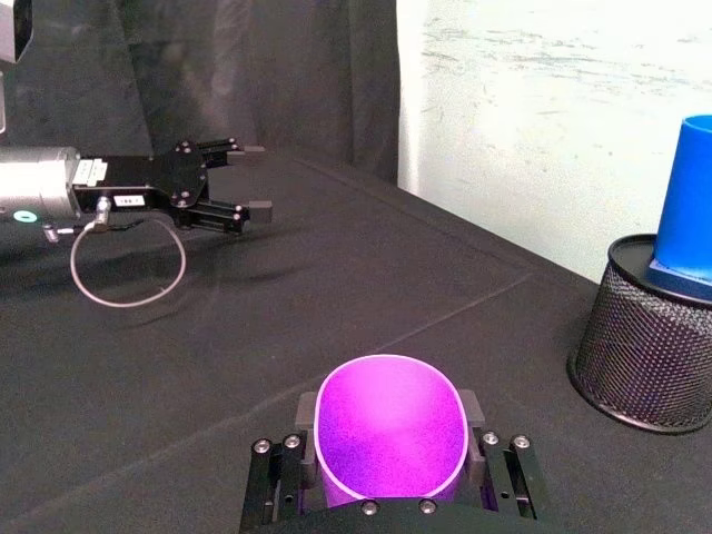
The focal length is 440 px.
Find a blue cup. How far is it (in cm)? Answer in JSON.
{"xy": [683, 244], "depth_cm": 25.0}
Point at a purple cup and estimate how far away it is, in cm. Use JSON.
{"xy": [389, 417], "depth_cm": 17.0}
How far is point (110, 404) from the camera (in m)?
0.30
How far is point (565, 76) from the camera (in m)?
0.66
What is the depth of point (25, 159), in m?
0.32
